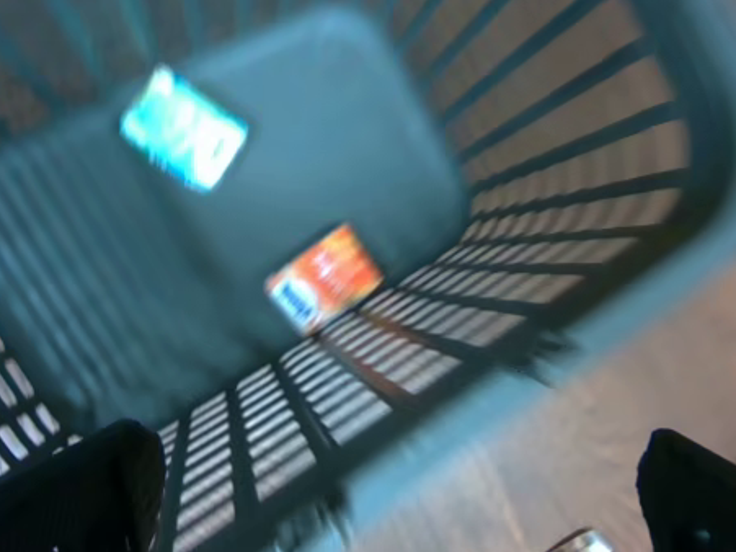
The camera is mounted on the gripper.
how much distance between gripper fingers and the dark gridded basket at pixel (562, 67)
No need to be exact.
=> Looks like 0.28m.
